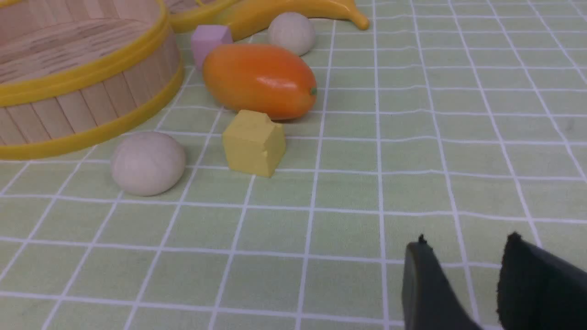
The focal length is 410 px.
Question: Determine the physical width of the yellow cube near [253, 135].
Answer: Around 5.2 cm across.

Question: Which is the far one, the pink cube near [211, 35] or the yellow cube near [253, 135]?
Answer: The pink cube is the farther one.

